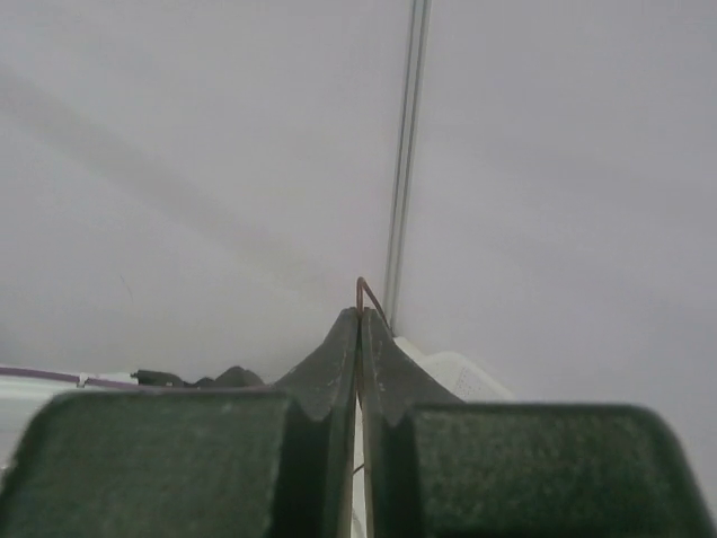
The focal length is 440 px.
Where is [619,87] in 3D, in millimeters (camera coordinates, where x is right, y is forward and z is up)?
(364, 607, 253)

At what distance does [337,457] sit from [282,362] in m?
1.041

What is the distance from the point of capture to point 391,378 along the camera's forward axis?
0.289ft

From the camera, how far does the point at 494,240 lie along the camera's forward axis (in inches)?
33.33

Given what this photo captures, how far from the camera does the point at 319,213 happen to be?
94.8 centimetres

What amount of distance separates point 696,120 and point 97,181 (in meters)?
0.846

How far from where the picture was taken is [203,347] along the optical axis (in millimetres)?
914

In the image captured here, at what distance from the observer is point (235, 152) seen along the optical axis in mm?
793

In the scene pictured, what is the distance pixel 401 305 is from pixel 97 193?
2.378ft

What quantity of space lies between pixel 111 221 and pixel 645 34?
829 millimetres

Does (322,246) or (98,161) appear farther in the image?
(322,246)

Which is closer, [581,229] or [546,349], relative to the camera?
[581,229]

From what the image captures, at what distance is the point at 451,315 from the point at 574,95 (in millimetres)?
510

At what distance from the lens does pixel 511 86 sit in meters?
0.746

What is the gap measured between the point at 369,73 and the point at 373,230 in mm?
345

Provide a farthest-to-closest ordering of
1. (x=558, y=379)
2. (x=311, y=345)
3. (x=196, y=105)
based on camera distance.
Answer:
(x=311, y=345) > (x=558, y=379) > (x=196, y=105)

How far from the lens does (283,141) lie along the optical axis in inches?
32.95

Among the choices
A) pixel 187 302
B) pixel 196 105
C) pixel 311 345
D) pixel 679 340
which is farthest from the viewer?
pixel 311 345

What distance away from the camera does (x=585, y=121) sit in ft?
2.150

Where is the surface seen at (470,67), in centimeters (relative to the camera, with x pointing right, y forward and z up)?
(20.6, 80.5, 37.0)

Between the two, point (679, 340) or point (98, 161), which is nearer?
point (679, 340)

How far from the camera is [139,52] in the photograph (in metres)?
0.653

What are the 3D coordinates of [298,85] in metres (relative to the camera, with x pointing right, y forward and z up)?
(-0.111, 0.810, 0.338)
